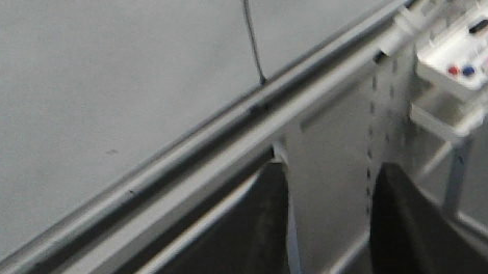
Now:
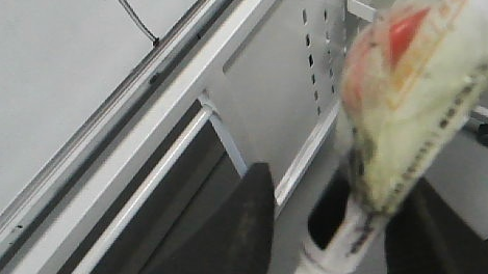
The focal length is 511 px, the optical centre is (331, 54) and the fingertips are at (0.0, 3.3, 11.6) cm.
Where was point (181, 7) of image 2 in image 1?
[286, 59]
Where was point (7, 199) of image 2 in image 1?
[132, 164]
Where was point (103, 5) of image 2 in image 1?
[241, 38]
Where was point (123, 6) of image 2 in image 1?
[251, 44]
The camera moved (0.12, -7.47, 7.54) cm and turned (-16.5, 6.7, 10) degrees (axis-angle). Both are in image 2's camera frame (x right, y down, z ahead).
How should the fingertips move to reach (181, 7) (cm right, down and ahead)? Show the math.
Same point in image 1: (286, 59)
Lens distortion: small
Corrected for the turn = (286, 59) rotated by (16.5, -6.7, -10) degrees = (210, -79)
Parallax in y = -79 − 7 = -86 px
Pixels from centre = -79 − 54 = -133 px
Depth = (focal length × move down − pixels from centre × move ahead) / parallax = (511 × (-7.47) − (-133) × 7.54) / (-86) = (-3817.17 − (-1002.82)) / (-86) = -2814.35 / (-86) = 32.7 cm
Right of the camera = (x − centre x) × depth / focal length = (181 − 331) × 32.7 / 511 = -9.6 cm
Down from the camera = (y − centre y) × depth / focal length = (7 − 54) × 32.7 / 511 = -3.0 cm
Offset = (right, down, depth) − fingertips = (-9.6, -3.0, 32.7) − (0.0, 3.3, 11.6) = (-9.6, -6.3, 21.1) cm
Between the fingers? no
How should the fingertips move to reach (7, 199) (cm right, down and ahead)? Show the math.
Same point in image 1: (132, 164)
Lens distortion: small
Corrected for the turn = (132, 164) rotated by (16.5, -6.7, -10) degrees = (77, 56)
Parallax in y = 56 − 199 = -143 px
Pixels from centre = 56 − 54 = 2 px
Depth = (focal length × move down − pixels from centre × move ahead) / parallax = (511 × (-7.47) − 2 × 7.54) / (-143) = (-3817.17 − 15.08) / (-143) = -3832.25 / (-143) = 26.8 cm
Right of the camera ≈ -16.7 cm
Down from the camera ≈ 7.6 cm
Offset = (right, down, depth) − fingertips = (-16.7, 7.6, 26.8) − (0.0, 3.3, 11.6) = (-16.7, 4.3, 15.2) cm
Between the fingers? no
